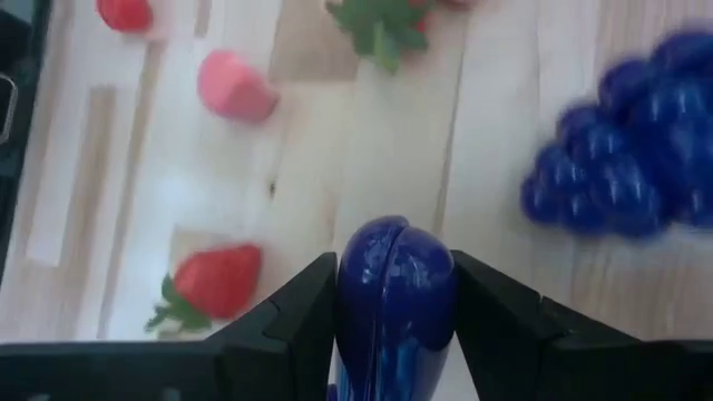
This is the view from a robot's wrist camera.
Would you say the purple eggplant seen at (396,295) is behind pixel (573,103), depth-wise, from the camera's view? no
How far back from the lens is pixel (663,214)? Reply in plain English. In camera coordinates, pixel (663,214) has a depth of 0.085 meters.
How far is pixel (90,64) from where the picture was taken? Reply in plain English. The depth of pixel (90,64) is 0.223 meters.
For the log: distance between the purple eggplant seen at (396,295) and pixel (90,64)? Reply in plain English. The distance of the purple eggplant seen at (396,295) from pixel (90,64) is about 0.249 meters.
